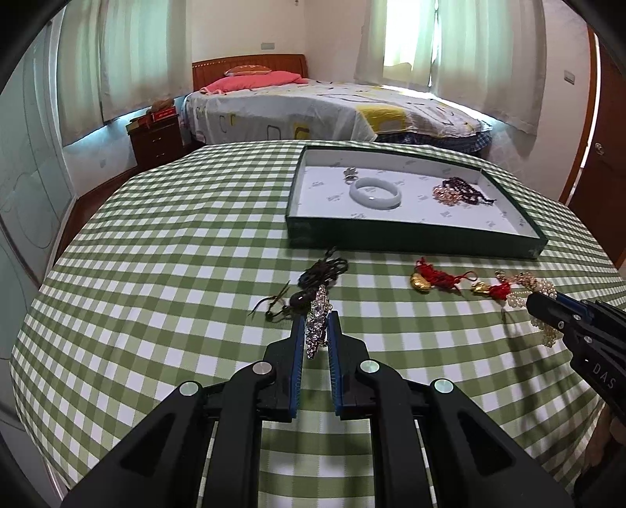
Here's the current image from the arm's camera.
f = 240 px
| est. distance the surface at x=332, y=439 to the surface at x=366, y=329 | 8 centimetres |
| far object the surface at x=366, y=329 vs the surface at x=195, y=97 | the surface at x=195, y=97 |
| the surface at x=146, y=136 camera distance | 139 centimetres |
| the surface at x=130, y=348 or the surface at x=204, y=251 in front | the surface at x=130, y=348 |
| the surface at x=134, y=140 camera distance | 133 centimetres |
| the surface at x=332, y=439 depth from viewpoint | 11 centimetres |
